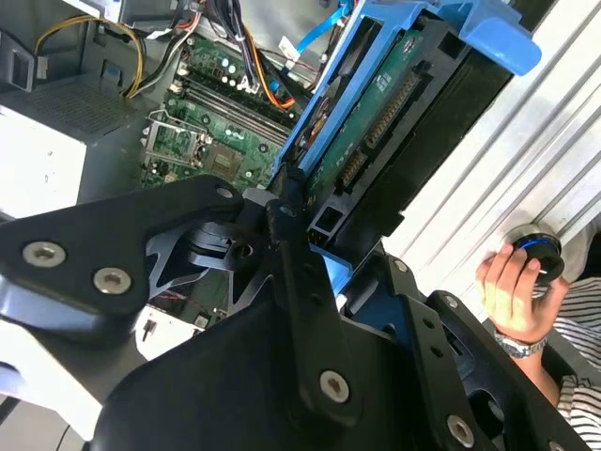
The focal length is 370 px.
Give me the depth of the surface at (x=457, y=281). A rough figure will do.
~54 cm
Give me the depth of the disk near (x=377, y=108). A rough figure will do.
~11 cm
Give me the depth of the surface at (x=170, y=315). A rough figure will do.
~39 cm
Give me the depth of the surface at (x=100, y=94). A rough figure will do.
~40 cm
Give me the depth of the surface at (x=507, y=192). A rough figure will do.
~46 cm
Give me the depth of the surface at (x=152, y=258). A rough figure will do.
~10 cm
